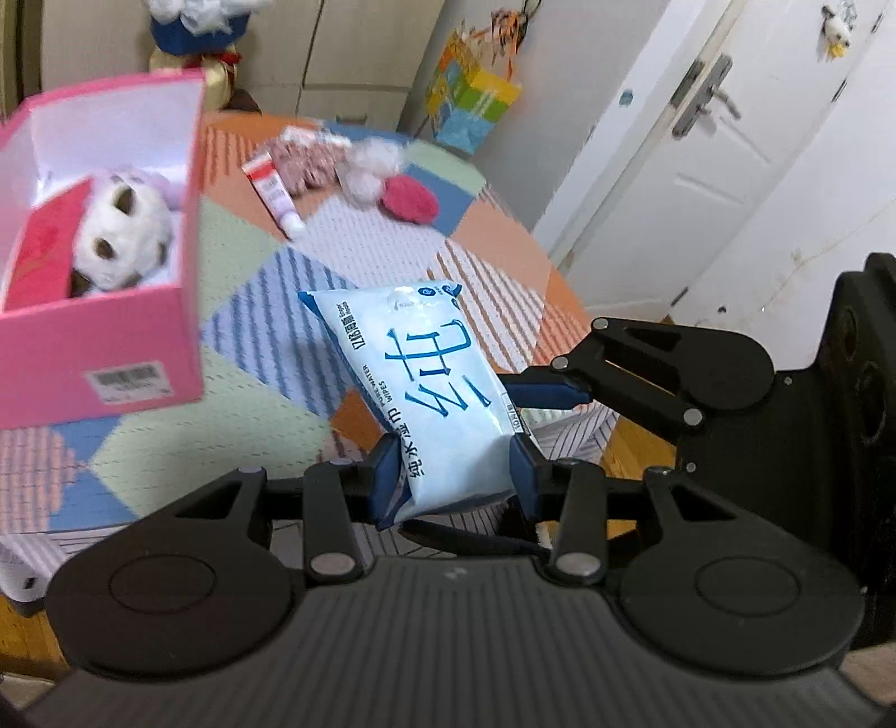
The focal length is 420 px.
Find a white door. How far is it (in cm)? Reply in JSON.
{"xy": [699, 140], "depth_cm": 74.1}
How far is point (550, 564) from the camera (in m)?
0.060
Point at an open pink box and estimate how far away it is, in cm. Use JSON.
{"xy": [112, 358], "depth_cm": 16.1}
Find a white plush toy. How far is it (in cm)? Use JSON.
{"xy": [123, 236], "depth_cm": 21.2}
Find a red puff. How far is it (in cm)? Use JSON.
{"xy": [408, 199], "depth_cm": 39.4}
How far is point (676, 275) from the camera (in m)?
1.322
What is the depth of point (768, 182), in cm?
102.4
